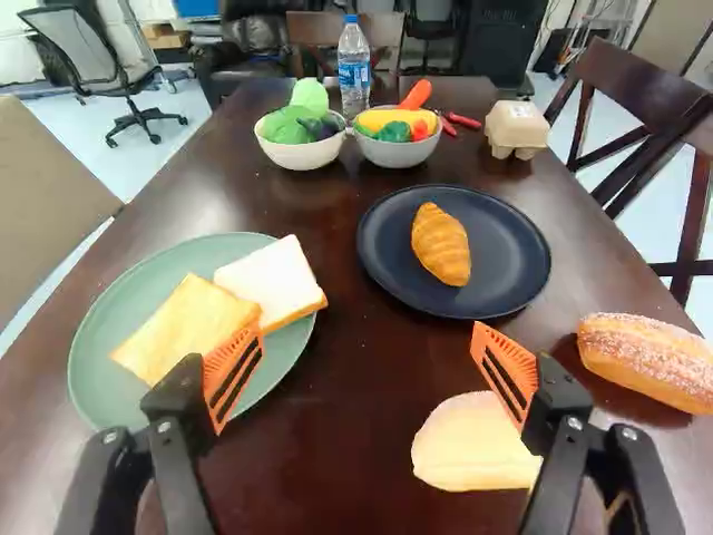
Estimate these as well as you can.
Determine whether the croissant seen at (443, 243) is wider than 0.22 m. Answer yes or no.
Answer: no
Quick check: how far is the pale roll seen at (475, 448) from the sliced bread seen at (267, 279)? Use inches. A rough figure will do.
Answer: From the pale roll seen at (475, 448) to the sliced bread seen at (267, 279) it is 10 in.
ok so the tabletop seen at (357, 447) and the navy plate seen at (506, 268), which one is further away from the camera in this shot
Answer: Between the navy plate seen at (506, 268) and the tabletop seen at (357, 447), the one that lies farther from the camera is the navy plate.
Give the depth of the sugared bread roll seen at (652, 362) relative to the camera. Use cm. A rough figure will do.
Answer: The z-distance from the camera to the sugared bread roll seen at (652, 362) is 22 cm.
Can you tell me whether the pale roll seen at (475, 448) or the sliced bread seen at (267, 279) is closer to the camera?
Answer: Comparing the pale roll seen at (475, 448) and the sliced bread seen at (267, 279), the smaller distance from the camera belongs to the pale roll.
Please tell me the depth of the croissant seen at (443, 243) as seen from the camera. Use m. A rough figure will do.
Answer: In camera coordinates, the croissant seen at (443, 243) has a depth of 0.32 m.
